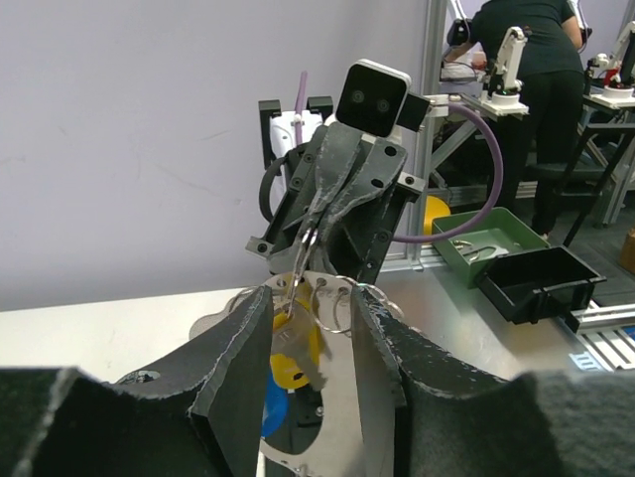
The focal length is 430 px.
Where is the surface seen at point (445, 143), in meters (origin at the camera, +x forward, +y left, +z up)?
(2.437, -0.728, 0.535)

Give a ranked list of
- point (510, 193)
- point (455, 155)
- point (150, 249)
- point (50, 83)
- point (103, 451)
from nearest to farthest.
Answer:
point (103, 451) < point (50, 83) < point (150, 249) < point (510, 193) < point (455, 155)

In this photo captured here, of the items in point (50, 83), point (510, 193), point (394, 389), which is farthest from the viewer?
point (510, 193)

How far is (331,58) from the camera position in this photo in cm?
74.7

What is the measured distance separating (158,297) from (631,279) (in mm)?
2383

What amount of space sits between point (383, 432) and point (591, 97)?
7.581 feet

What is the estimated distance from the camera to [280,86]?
76.0cm

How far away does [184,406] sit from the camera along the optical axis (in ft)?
0.16

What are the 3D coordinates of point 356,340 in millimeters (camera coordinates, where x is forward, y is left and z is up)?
(122, -11, -29)

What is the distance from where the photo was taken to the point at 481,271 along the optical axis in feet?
2.71

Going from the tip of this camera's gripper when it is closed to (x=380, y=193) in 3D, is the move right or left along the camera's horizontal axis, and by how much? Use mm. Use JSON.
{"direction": "right", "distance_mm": 36}

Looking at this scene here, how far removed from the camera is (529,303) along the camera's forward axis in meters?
0.73

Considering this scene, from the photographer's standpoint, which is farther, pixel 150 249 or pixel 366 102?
pixel 150 249

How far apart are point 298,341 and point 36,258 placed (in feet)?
2.89

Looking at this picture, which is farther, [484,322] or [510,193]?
[510,193]

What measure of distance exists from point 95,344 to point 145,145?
1.196 ft

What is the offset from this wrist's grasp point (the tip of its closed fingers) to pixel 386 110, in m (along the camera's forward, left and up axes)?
(0.137, -0.047, 0.104)

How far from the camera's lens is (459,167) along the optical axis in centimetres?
263.6

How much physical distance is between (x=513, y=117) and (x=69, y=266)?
181.9 centimetres

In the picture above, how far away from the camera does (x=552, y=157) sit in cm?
185.7

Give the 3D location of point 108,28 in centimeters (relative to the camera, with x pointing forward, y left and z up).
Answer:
(68.4, 33.3, 33.4)

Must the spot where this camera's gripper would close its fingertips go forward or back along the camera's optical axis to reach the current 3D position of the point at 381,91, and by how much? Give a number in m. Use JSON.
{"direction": "forward", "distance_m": 0.131}

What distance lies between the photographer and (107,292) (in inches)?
35.95

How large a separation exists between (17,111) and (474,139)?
92.39 inches

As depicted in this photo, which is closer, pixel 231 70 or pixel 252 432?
pixel 252 432

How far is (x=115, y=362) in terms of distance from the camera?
2.355ft

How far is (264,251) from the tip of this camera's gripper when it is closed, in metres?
0.12
